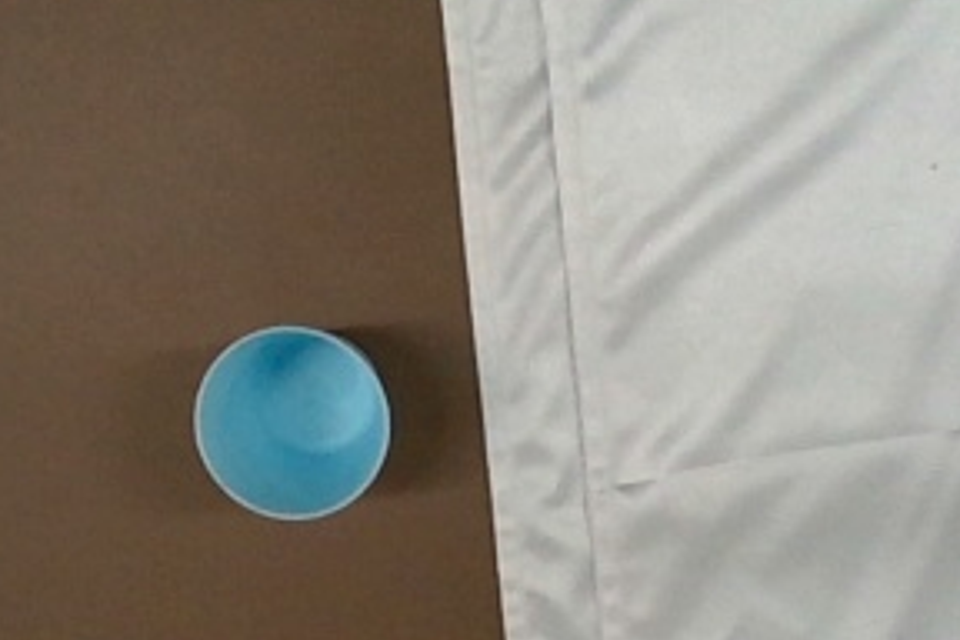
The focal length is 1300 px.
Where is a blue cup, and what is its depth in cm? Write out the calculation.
Location: (291, 405)
Edge pixels: (198, 423), (388, 423)
Span in pixels = 388 - 198 = 190 px
Physical span ≈ 8.4 cm
Depth = focal length × physical span / span in pixels = 1300 × 8.4 / 190 = 57.5 cm
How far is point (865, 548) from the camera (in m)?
0.580
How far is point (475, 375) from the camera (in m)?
0.580
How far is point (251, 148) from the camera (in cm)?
56.9
